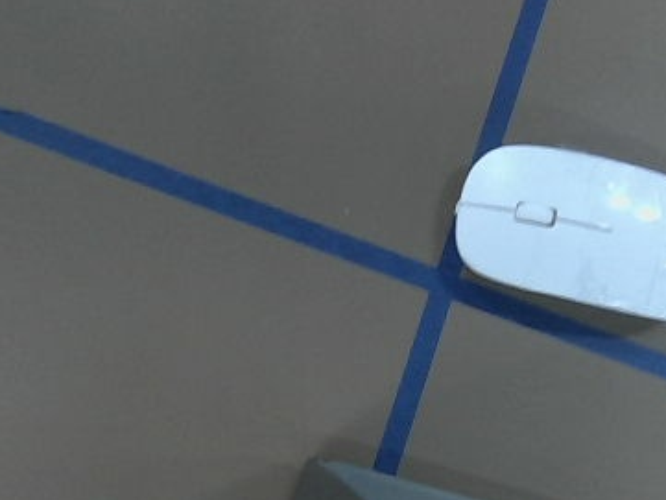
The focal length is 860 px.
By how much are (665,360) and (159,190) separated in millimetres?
213

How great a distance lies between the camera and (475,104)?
0.344 m

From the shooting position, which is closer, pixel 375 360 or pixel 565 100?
pixel 375 360

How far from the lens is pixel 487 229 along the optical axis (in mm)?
328

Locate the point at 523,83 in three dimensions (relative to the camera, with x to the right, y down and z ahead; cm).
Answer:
(7.6, -6.6, 34.8)

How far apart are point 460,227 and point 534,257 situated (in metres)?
0.030

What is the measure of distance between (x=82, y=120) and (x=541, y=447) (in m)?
0.216

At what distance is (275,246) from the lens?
0.325 meters

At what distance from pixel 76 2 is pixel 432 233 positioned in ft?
0.520

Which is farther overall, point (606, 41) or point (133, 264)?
point (606, 41)

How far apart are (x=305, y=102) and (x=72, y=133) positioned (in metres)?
0.087

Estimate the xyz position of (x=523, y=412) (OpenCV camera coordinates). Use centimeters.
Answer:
(7.5, 6.4, 33.7)

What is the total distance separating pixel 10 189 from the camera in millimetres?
309

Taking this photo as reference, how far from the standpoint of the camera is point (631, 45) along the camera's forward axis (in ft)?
1.174

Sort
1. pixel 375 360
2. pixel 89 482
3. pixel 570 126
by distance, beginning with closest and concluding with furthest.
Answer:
pixel 89 482 < pixel 375 360 < pixel 570 126

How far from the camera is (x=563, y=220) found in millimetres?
327

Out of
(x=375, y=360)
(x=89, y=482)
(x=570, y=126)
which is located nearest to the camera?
(x=89, y=482)

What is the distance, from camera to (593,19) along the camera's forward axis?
35.6 centimetres

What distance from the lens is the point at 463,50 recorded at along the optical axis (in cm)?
34.5

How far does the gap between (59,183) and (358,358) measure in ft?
0.422

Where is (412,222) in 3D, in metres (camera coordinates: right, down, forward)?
(0.031, -0.011, 0.336)

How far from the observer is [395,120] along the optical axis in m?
0.338
